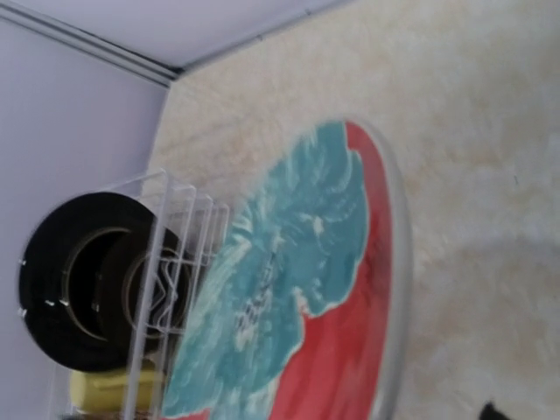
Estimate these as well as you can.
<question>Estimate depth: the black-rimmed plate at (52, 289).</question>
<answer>464mm</answer>
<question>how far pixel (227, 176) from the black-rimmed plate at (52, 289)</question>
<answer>266mm</answer>
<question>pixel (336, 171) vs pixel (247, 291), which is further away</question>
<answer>Pixel (247, 291)</answer>
